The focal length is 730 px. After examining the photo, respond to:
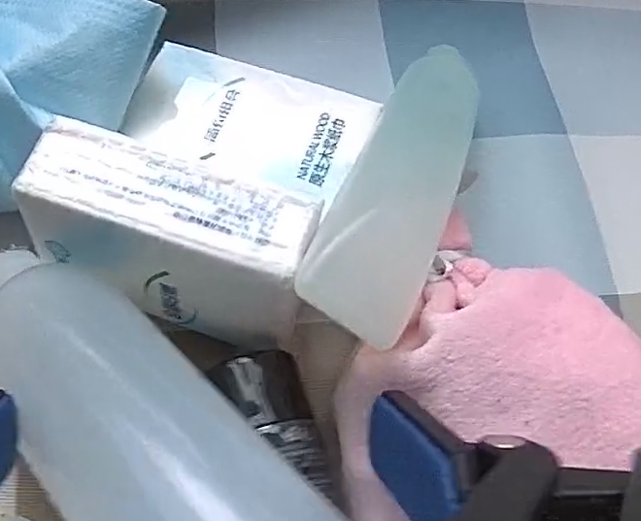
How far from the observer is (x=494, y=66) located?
0.259 meters

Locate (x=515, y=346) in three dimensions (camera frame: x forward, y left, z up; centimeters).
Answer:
(14.9, -4.2, -1.8)

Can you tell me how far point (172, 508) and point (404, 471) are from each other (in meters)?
0.040

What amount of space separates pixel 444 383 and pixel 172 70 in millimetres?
123

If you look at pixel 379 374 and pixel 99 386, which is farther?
pixel 379 374

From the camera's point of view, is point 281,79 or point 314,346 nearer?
point 314,346

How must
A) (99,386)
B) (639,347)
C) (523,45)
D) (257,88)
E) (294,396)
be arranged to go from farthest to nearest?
(523,45) > (257,88) > (294,396) > (639,347) > (99,386)

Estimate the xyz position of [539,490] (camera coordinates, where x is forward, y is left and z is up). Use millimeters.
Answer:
(87, -29, -29)

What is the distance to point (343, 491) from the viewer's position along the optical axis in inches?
6.61

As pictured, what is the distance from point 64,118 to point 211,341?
6.9 cm

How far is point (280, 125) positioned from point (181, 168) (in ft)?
0.134

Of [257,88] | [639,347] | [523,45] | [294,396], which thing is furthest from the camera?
[523,45]

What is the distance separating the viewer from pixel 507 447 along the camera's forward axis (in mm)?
101

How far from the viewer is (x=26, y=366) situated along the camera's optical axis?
13.8 centimetres

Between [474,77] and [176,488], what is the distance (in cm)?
18.7

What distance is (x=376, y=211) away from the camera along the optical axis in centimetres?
16.6

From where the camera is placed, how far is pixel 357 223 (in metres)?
0.164

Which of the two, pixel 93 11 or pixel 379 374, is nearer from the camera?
pixel 379 374

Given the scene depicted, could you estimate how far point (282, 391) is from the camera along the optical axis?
0.178m

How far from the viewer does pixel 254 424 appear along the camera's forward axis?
0.563 ft

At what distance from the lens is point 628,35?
0.276 m

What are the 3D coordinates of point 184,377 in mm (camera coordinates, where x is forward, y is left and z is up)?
(138, 26, -23)

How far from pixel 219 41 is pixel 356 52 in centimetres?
5.0
